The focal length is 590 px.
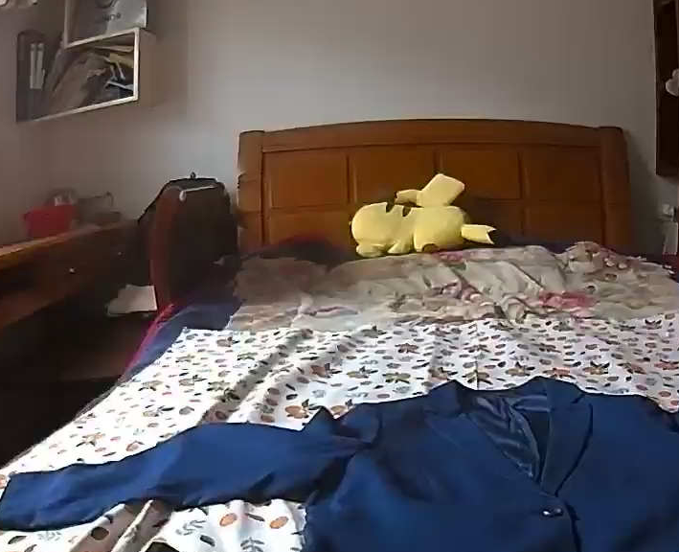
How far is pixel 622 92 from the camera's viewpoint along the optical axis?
6.974 ft

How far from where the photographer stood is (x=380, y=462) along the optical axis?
637 millimetres

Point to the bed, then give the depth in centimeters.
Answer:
(431, 160), 215.3 centimeters

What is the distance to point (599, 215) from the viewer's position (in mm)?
2095

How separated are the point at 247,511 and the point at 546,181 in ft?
6.109

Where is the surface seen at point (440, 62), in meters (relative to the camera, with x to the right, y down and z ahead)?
(0.362, -0.843, 2.182)

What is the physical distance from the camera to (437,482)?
617 millimetres

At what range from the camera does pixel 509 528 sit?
19.41 inches

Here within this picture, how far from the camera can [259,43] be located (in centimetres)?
222.4

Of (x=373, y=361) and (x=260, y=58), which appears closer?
(x=373, y=361)

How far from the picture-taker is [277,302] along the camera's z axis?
5.473 feet

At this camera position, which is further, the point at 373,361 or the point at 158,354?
the point at 158,354

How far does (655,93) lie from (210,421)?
7.167ft

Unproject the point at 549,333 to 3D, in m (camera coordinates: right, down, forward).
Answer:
(0.438, 0.115, 1.179)

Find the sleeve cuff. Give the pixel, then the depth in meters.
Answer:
(21, 506), 0.603 meters

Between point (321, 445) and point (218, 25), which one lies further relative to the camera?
point (218, 25)

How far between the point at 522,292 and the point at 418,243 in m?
0.447

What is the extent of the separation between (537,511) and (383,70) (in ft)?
6.490

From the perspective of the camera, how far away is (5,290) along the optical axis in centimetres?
149.7
